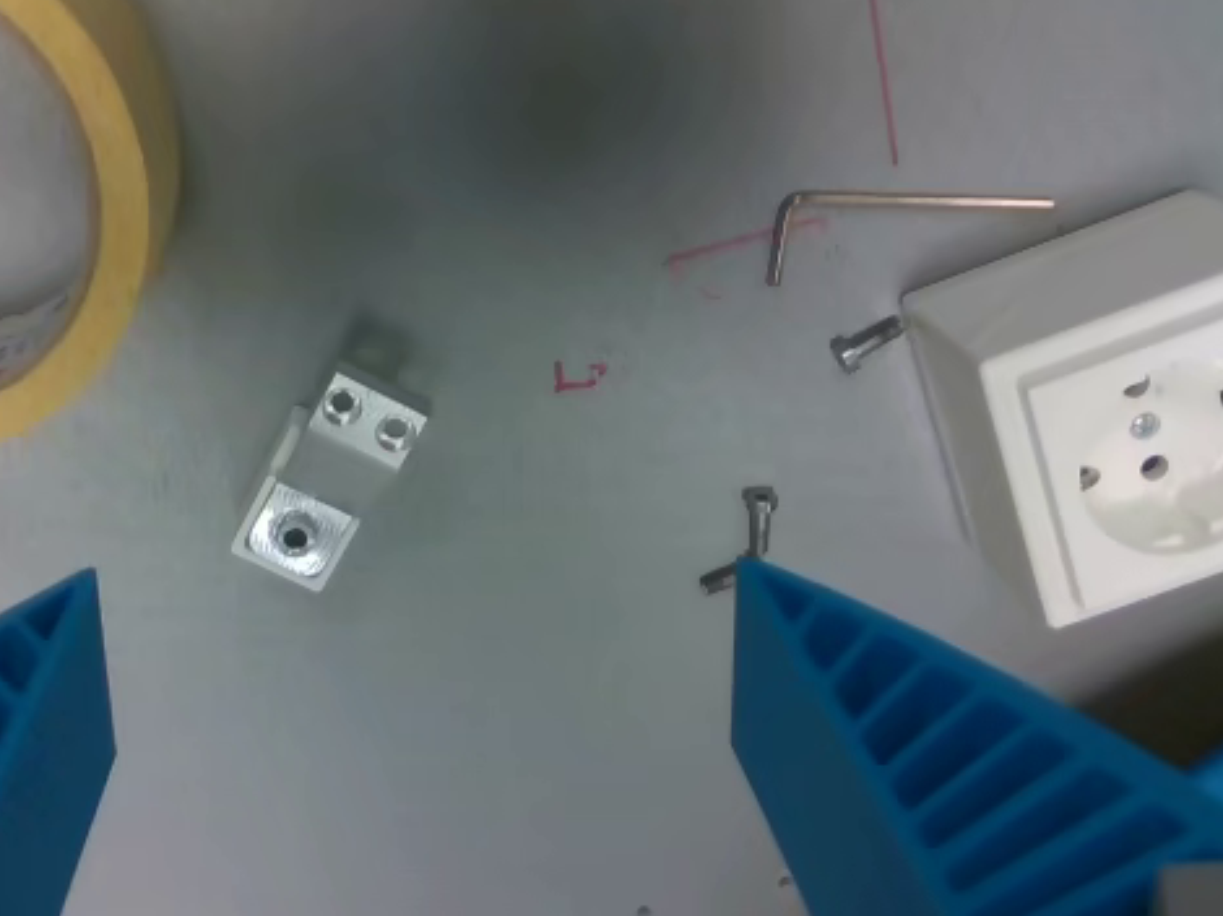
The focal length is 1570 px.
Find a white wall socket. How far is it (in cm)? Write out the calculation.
Position in the image: (1078, 355)
Edge pixels: (1057, 241), (1172, 586)
Size in the image = sqrt((1172 - 1057)**2 + (586 - 241)**2) = 364 px
Real size ~ 7.4 cm
Distance from the camera = focal length * real size / size in the image = 1570 * 7.4 / 364 = 31.9 cm
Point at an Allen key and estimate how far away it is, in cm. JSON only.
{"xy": [794, 201], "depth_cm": 33.5}
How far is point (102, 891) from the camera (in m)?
0.403
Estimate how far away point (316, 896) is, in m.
0.405
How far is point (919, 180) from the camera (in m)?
0.334
